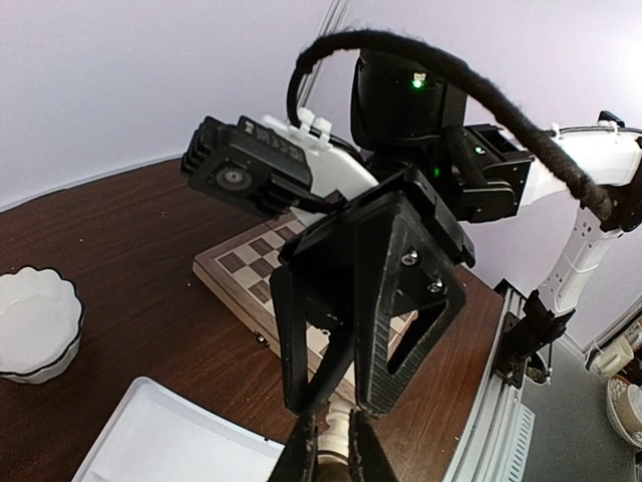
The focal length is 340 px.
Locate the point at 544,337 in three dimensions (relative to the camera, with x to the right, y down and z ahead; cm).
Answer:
(37.0, 14.9, 49.2)

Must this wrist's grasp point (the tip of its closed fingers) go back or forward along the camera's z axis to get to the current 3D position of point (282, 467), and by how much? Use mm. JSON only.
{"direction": "back", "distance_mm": 29}

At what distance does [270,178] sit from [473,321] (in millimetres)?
575

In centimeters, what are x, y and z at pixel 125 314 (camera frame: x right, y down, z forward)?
(-24.5, 7.6, 35.0)

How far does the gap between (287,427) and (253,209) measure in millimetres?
276

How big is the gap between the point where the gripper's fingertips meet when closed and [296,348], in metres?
0.064

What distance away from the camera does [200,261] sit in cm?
42.7

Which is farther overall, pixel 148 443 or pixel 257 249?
pixel 257 249

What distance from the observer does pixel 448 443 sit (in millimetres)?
383

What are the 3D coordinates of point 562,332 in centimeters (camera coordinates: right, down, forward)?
(40.5, 14.2, 48.4)

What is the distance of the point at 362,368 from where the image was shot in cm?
11.6

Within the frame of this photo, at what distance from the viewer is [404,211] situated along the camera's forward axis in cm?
13.9

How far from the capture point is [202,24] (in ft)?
1.628

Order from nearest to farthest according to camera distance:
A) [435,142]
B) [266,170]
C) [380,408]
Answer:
[380,408] → [266,170] → [435,142]

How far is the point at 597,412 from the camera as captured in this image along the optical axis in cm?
51.9

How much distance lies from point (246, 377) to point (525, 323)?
18.92 inches

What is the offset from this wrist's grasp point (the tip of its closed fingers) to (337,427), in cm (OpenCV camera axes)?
(0.2, 1.2, 2.0)

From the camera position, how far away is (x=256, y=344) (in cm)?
39.8

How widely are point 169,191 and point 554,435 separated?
2.641 ft

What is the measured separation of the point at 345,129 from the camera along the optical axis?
849mm

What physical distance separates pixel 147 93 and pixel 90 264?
0.331 metres

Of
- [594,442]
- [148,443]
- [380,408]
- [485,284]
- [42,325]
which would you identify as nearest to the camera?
[380,408]

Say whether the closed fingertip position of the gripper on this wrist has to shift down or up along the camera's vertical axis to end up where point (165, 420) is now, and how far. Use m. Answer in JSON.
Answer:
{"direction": "down", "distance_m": 0.115}

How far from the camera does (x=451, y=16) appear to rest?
1.958 ft

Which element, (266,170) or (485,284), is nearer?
(266,170)

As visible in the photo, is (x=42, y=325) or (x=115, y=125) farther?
(x=115, y=125)

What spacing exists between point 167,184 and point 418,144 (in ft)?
1.643
